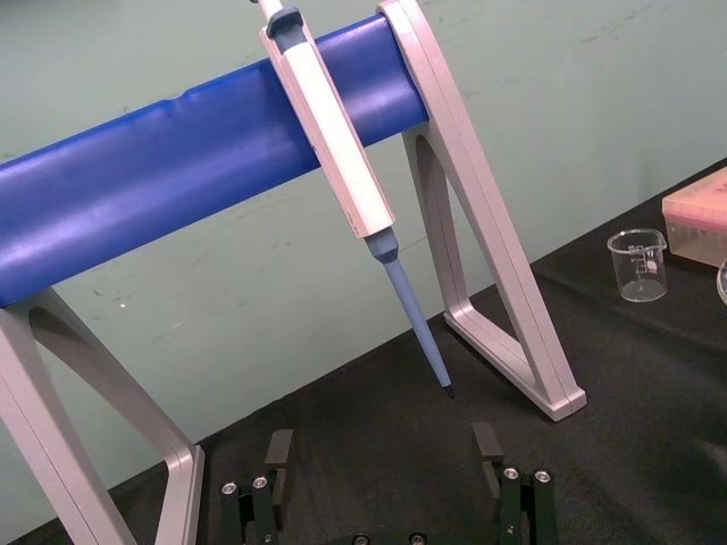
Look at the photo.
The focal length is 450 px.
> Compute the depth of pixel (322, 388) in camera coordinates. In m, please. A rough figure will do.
0.40 m
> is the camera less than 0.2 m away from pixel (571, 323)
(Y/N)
N
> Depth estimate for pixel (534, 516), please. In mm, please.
126 mm
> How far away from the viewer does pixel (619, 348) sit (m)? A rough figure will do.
0.30 m
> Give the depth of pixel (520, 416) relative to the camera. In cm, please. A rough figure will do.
29 cm
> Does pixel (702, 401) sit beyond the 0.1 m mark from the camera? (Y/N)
Y
